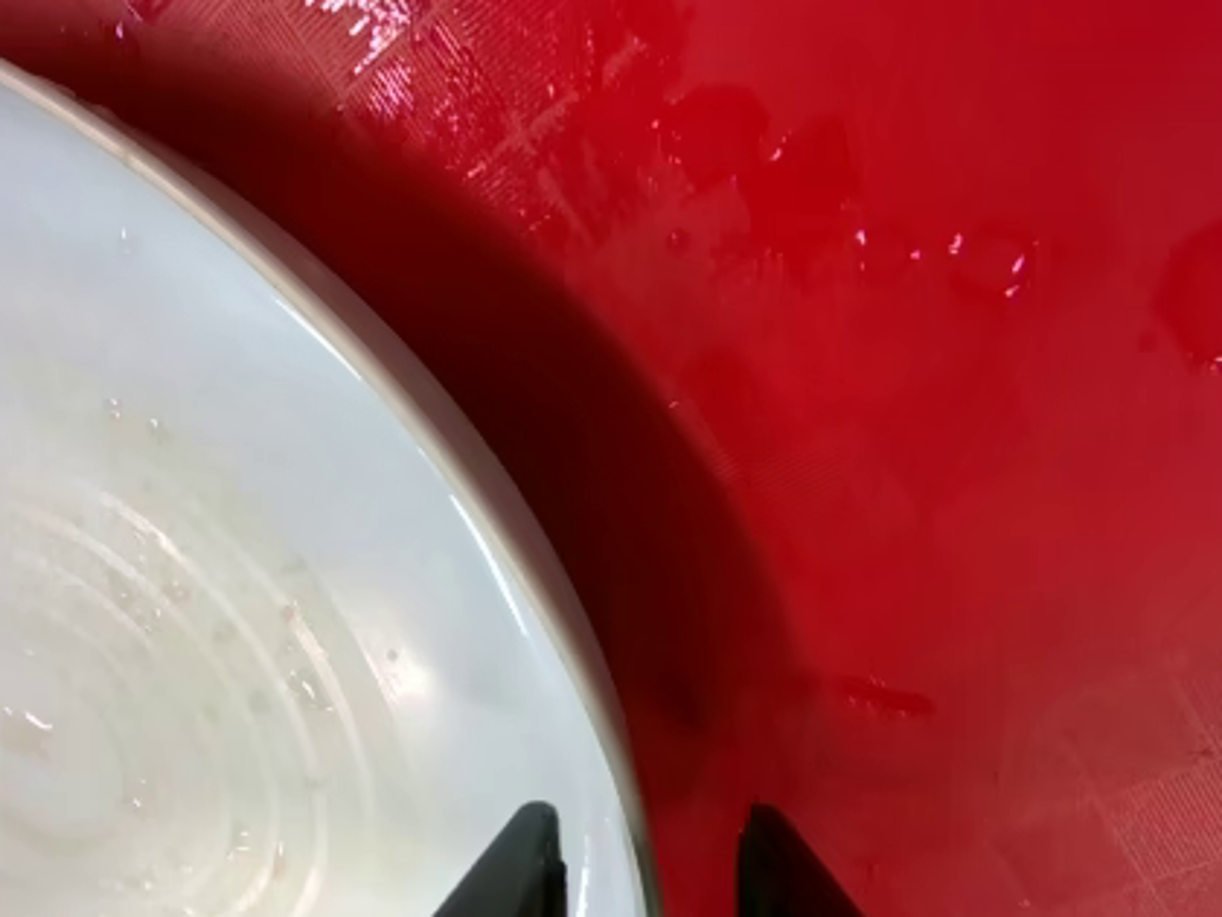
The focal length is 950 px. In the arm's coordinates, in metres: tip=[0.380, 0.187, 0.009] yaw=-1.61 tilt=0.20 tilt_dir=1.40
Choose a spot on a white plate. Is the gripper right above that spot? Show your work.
White plate: at (164, 659)
Spot straight below the gripper: (660, 802)
Offset right in the picture: about -0.063 m
Offset up in the picture: about 0.006 m
Picture right, in the arm's axes = (cos(yaw), sin(yaw)) = (cos(-1.61), sin(-1.61)) = (-0.039, -0.999)
Picture up, in the arm's axes = (-sin(yaw), cos(yaw)) = (0.999, -0.039)
Move = offset right * picture right + offset up * picture up = -0.063 * (-0.039, -0.999) + 0.006 * (0.999, -0.039) = (0.008, 0.063) m
Goal = tip + move = (0.380, 0.187) + (0.008, 0.063) = (0.388, 0.250) m
Distance to move = sqrt(0.008^2 + 0.063^2) = 0.064 m
Lined up (within 0.02 m)? 0.064 >= 0.02, so no
